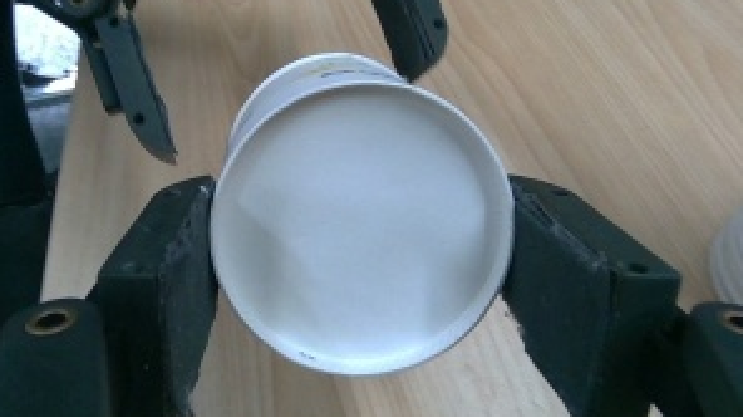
Q: how wide the white paper cup near (x=365, y=204) is (millimetres)? Return JSON.
A: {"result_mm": 48}
